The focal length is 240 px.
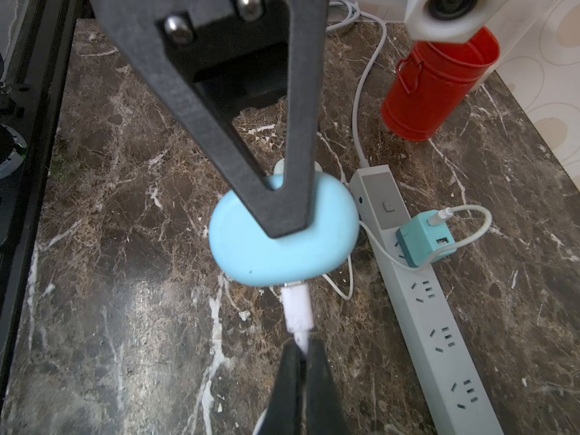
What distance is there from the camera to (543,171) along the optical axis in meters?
0.357

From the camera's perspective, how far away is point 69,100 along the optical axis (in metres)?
0.323

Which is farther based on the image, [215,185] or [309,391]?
[215,185]

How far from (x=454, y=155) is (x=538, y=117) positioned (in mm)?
235

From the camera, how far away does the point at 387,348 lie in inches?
9.55

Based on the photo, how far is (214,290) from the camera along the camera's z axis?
25.1 centimetres

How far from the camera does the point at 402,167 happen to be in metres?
0.333

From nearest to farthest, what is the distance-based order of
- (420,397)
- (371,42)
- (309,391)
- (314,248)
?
(309,391), (314,248), (420,397), (371,42)

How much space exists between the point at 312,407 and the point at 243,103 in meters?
0.117

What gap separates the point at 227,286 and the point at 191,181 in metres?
0.125

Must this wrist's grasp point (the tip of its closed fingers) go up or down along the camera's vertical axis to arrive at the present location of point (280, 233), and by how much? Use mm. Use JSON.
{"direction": "up", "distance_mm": 45}

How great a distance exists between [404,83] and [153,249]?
1.139 ft

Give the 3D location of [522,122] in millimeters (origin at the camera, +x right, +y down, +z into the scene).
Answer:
(402, -153, 396)

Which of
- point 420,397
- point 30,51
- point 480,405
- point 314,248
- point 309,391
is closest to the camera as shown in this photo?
point 309,391

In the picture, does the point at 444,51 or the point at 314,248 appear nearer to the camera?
the point at 314,248

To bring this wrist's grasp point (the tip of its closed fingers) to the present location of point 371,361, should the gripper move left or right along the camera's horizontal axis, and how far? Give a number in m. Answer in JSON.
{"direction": "right", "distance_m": 0.075}

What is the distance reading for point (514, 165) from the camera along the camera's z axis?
1.167ft

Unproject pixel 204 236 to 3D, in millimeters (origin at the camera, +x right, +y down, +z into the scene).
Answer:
(-91, 19, 271)

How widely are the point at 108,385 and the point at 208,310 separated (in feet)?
0.304

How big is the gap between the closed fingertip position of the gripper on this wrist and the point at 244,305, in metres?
0.164

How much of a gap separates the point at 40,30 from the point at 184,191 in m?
0.321

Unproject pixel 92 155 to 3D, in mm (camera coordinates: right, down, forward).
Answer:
(-229, -67, 297)

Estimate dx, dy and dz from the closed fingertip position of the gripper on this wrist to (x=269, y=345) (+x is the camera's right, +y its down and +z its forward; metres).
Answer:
(-0.025, 0.064, 0.140)

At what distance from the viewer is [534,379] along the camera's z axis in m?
0.243

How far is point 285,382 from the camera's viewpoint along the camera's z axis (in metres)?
0.072

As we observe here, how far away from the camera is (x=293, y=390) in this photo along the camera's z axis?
69 mm
